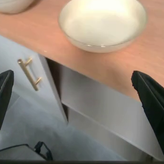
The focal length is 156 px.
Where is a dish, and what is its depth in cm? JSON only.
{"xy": [102, 21], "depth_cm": 27.3}
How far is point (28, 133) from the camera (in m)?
0.958
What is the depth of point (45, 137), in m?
0.930
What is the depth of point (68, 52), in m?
0.238
